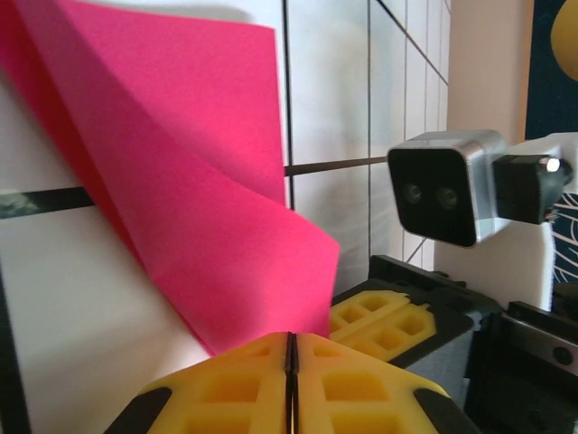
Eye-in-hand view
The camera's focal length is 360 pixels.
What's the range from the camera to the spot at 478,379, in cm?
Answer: 13.7 cm
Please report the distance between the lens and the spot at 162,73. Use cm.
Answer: 8.2 cm
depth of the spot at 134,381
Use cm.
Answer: 8.2 cm
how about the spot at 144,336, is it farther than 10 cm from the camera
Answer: no
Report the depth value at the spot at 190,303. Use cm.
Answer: 9.3 cm
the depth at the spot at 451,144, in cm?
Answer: 13.3 cm
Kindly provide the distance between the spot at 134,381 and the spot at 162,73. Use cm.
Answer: 7.1 cm
